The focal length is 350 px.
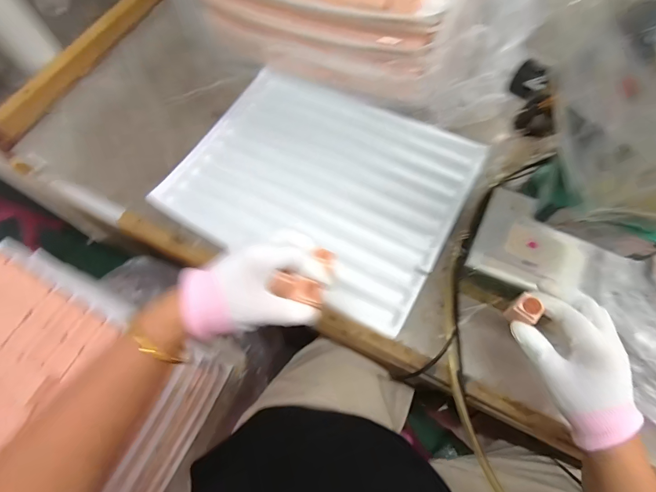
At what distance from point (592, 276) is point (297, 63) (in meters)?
0.50

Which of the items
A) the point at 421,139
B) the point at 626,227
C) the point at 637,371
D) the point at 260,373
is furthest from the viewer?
the point at 260,373

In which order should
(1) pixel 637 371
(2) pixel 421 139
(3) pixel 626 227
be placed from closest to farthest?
(3) pixel 626 227 < (1) pixel 637 371 < (2) pixel 421 139

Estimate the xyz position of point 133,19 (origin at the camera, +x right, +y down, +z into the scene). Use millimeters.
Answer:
(-345, -402, 619)

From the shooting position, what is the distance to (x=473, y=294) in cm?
45.5

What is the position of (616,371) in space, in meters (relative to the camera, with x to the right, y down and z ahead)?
(0.249, 0.108, 0.301)

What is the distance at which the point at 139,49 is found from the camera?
629 mm

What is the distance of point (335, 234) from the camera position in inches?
19.52

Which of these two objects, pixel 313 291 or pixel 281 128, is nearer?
pixel 313 291

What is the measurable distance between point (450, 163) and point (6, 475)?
0.55 meters

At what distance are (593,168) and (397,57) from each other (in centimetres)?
31.6

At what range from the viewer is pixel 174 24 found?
0.64 metres

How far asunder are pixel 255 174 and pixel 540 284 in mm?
404

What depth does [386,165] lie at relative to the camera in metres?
0.54

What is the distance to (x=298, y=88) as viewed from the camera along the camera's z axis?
55.5cm

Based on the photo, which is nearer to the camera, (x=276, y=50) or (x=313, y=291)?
(x=313, y=291)

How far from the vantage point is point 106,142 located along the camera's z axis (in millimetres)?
572

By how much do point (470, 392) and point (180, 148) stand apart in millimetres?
537

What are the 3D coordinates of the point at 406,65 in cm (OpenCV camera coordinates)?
(10.8, -25.0, 48.4)

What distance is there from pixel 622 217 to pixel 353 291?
0.908 feet

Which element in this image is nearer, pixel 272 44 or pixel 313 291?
pixel 313 291

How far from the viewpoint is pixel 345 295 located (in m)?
0.45

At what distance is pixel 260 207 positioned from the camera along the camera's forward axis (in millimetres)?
518
